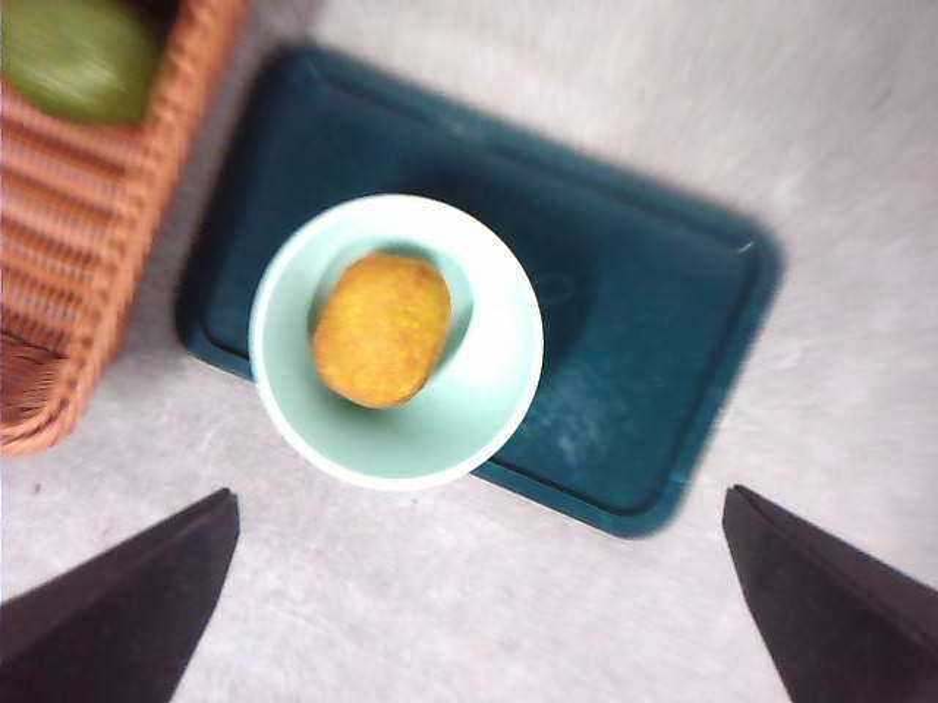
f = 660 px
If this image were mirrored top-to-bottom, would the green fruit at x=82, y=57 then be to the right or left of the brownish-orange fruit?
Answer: left
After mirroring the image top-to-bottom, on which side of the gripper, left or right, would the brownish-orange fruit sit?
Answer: left
